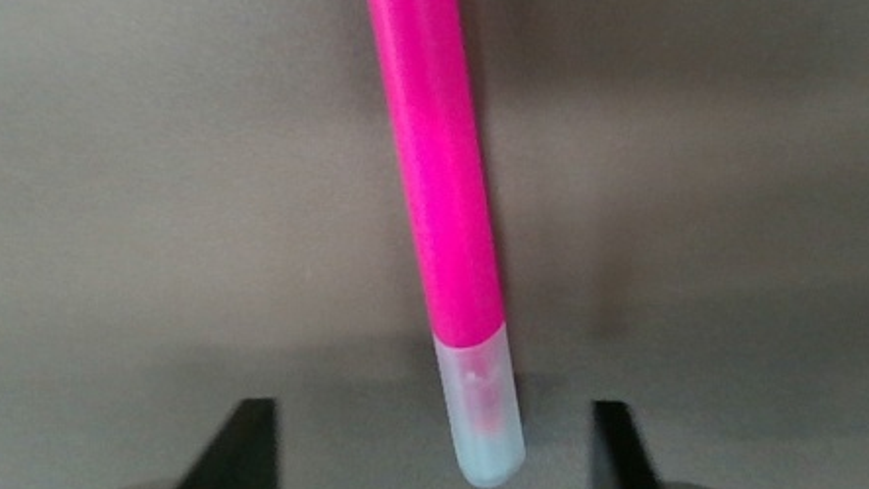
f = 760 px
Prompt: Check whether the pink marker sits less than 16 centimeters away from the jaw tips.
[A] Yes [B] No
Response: [A]

